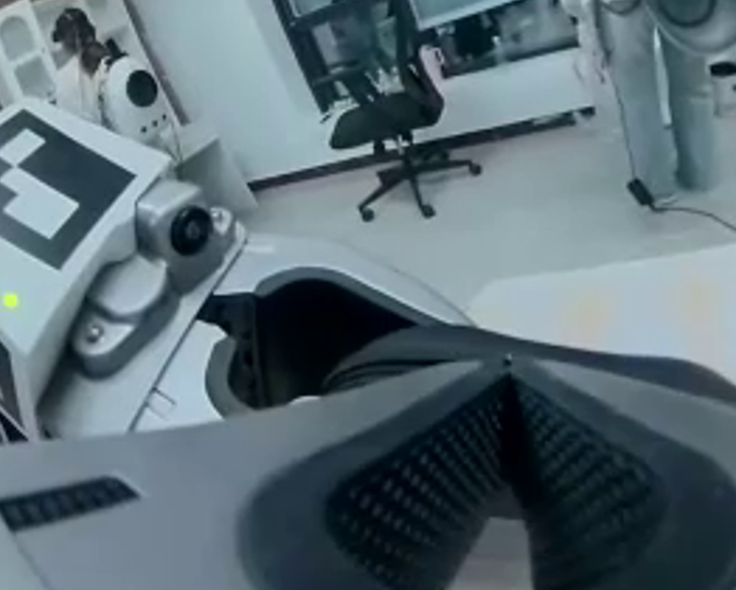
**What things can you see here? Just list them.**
Office chair, robot parts, black and white marker, shelves, cable, window

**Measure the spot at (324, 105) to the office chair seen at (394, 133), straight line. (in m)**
1.05 metres

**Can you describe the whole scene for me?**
Grey and white robot parts fill the foreground, including a dark perforated section and a panel with a black and white square marker. Behind them is a room with a pale floor, where a dark office chair on wheels stands near a window. White shelves are at the upper left, and large grey machinery is at the upper right with a cable on the floor.

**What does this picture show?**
It shows a close-up of grey and white robot parts in a bright room with an office chair in the background.

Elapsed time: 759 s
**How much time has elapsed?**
The elapsed time is 759 seconds.

